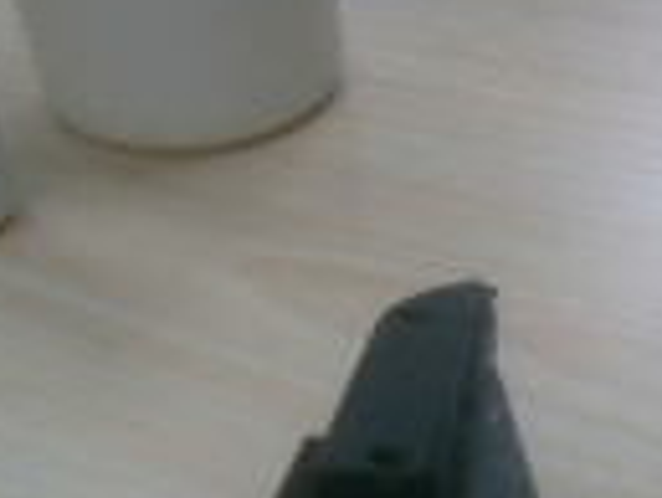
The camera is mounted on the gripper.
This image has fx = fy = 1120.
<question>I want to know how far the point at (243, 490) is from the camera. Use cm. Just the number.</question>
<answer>18.1</answer>
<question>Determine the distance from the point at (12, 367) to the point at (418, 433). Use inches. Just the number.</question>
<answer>5.8</answer>
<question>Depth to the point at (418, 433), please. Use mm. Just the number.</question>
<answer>79</answer>
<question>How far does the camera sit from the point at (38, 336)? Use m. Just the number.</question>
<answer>0.217</answer>
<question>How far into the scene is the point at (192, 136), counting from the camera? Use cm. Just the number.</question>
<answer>25.6</answer>
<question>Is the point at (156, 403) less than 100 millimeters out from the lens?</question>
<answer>No.</answer>
